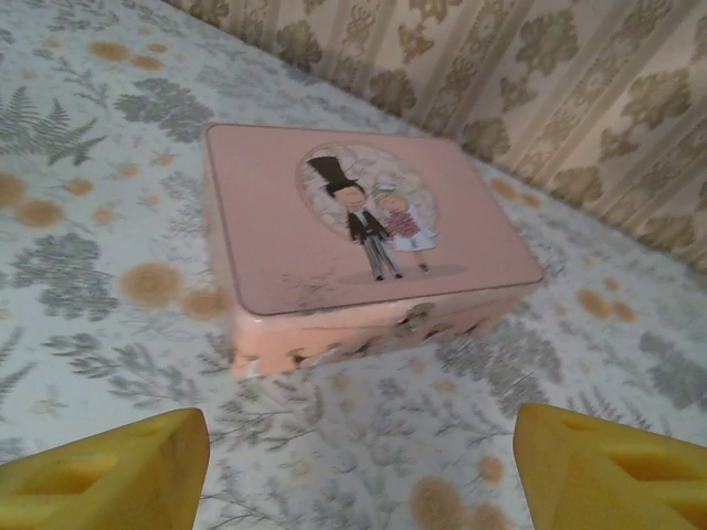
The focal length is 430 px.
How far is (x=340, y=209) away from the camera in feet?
1.035

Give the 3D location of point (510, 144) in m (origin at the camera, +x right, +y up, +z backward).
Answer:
(0.207, 0.162, -0.577)

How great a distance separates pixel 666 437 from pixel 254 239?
9.33 inches

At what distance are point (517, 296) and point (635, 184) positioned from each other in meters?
0.348

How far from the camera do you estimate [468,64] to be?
0.530 meters

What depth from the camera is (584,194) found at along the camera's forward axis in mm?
591

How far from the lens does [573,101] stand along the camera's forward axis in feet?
1.700

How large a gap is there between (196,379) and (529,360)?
0.951ft

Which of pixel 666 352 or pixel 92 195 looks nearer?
pixel 92 195

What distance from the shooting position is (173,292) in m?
0.328

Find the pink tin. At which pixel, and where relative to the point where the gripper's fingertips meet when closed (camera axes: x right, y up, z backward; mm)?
[363,237], offset (4, 54, -213)

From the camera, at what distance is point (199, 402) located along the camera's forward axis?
285 mm

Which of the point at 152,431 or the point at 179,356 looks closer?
the point at 152,431

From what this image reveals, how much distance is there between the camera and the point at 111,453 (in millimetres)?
72

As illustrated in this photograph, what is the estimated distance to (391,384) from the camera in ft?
1.109

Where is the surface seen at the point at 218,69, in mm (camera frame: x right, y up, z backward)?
(-172, 243, -531)

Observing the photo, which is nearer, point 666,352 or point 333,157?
point 333,157

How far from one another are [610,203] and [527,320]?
276mm
